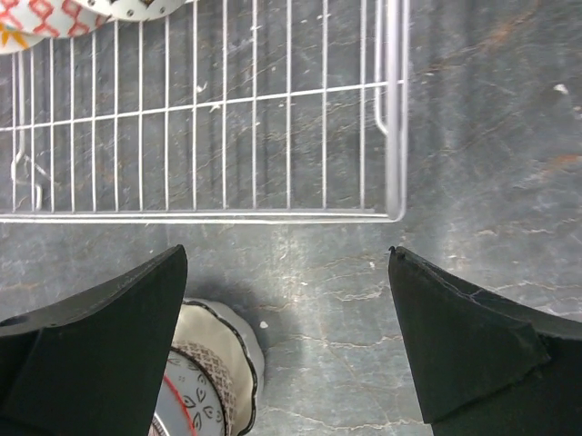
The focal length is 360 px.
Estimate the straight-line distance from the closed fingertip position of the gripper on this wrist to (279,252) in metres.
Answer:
0.16

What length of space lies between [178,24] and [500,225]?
13.01 inches

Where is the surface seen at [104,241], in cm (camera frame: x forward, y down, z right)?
(37.5, 2.3, -19.8)

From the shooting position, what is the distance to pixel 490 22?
0.823 feet

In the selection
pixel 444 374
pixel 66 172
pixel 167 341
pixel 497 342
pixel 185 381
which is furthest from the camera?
pixel 66 172

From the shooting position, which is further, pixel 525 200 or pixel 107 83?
pixel 107 83

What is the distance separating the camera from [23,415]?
63 millimetres

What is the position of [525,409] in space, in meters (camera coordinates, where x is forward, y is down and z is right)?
(0.068, 0.037, 0.045)

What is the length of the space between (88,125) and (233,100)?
0.569ft

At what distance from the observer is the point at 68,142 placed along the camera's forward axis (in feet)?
1.26

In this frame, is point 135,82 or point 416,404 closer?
point 416,404

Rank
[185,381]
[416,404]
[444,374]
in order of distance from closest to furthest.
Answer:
[444,374] < [185,381] < [416,404]

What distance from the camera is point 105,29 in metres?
0.36

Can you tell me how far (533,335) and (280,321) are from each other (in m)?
0.26

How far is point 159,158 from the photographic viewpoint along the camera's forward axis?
34.7 cm

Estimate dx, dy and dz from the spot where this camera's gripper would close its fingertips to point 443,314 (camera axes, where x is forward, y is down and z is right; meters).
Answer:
(-0.052, 0.010, 0.044)

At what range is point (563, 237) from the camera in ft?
0.79

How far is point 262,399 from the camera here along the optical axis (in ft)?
1.05

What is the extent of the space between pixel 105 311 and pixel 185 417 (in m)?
0.17

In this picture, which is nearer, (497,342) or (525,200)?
(497,342)

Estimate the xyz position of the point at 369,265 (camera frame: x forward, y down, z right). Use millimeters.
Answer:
(285, 37, 63)

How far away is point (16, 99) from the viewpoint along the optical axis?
1.345ft

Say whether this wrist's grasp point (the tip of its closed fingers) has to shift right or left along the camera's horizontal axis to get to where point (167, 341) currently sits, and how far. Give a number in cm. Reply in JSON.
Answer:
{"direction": "left", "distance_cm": 4.2}

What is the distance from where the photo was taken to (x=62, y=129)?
0.39m

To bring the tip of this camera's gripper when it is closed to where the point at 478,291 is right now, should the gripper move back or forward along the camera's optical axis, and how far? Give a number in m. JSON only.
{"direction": "back", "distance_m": 0.053}

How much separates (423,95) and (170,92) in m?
0.23

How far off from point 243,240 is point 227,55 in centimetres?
16.7
